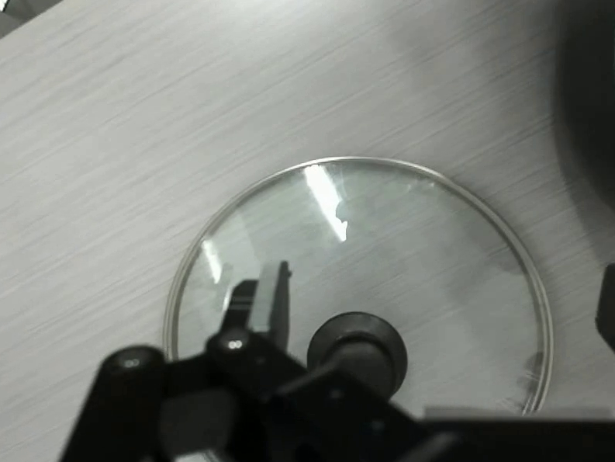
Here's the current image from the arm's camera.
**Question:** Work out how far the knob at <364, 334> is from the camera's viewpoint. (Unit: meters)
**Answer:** Around 0.324 m

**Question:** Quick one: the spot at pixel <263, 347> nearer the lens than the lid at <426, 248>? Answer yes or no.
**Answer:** Yes

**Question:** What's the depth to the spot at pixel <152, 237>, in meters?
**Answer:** Around 0.386 m

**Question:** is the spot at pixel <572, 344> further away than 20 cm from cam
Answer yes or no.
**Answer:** Yes

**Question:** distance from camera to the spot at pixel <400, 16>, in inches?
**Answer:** Around 13.9 in

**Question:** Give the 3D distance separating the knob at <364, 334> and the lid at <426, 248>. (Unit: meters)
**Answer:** Around 0.076 m

